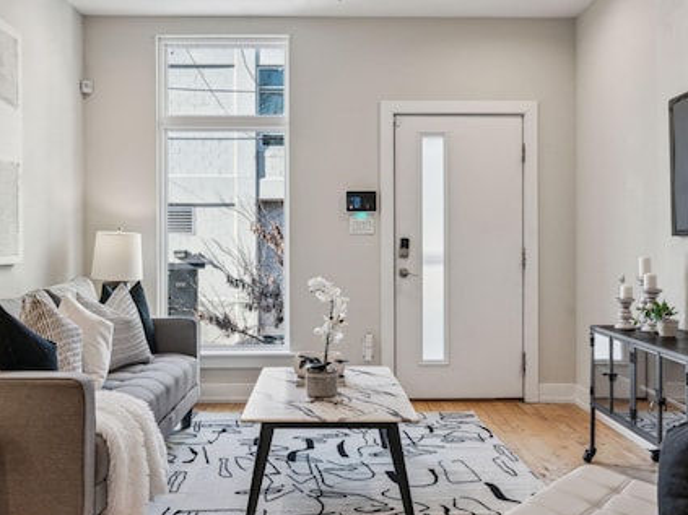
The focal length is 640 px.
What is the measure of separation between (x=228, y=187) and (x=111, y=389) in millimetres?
2160

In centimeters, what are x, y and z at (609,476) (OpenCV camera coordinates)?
(80, 66, 194)

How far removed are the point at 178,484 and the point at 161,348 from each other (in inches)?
44.0

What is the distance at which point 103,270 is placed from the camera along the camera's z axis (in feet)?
13.2

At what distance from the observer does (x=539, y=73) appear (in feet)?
15.3

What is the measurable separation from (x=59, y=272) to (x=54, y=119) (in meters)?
0.97

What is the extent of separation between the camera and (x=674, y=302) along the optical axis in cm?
337

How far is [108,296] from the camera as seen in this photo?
157 inches

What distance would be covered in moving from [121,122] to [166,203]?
2.15 feet

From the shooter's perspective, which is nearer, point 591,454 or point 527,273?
point 591,454

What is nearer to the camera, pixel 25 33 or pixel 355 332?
pixel 25 33

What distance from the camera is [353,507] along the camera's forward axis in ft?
8.94

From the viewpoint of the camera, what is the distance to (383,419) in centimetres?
247

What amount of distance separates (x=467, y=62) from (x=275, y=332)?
2.42 m

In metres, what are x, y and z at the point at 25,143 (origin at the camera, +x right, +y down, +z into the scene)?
(-1.80, -0.64, 3.61)

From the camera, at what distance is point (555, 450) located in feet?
11.7

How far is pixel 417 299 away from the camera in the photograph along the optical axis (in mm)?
4675

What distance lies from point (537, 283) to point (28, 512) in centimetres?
362

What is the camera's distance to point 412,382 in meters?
4.70

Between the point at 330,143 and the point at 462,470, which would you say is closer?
the point at 462,470

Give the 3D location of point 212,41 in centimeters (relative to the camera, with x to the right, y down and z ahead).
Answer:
(-96, -157, 465)
